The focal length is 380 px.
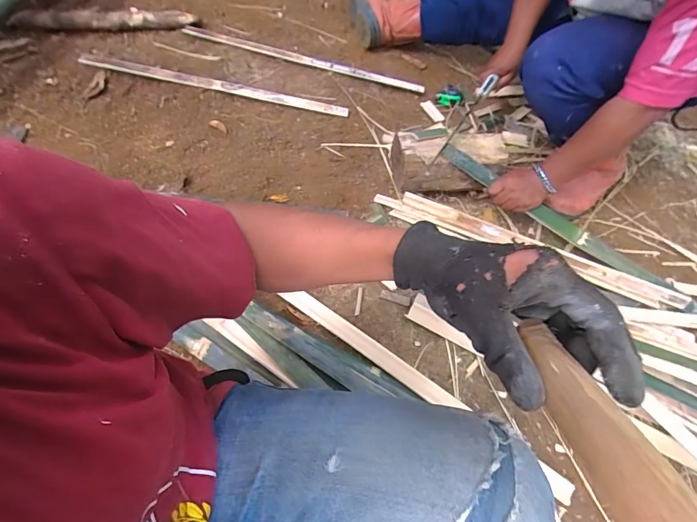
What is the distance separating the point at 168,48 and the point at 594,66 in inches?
44.86

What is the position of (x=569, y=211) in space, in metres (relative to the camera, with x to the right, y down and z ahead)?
(0.549, -0.123, 0.938)

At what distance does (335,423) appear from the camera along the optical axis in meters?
0.327

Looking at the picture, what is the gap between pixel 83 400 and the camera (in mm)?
178

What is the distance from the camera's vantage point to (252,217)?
34.4 cm

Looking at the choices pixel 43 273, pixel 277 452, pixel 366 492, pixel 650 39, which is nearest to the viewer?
pixel 43 273

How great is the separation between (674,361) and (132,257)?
98.7cm

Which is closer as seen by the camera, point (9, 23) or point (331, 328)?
point (331, 328)

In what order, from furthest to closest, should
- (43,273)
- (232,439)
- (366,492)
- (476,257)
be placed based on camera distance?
(232,439) → (366,492) → (476,257) → (43,273)

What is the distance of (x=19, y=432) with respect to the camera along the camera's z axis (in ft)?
0.502

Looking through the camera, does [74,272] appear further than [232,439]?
No

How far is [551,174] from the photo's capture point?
80.5 centimetres

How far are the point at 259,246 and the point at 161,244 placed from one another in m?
0.110

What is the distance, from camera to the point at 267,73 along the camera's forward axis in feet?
3.715

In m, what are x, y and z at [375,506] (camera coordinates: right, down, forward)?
(0.020, 0.182, 0.279)

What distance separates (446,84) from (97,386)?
1207 mm

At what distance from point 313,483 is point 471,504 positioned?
0.124 meters

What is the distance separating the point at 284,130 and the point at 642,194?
0.993 meters

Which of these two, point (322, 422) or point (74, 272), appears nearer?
point (74, 272)

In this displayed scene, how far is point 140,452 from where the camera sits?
20.8 cm

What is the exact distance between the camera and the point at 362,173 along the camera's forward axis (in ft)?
3.144

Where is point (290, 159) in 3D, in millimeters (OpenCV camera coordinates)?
(-147, -257, 952)

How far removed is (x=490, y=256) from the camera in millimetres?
255
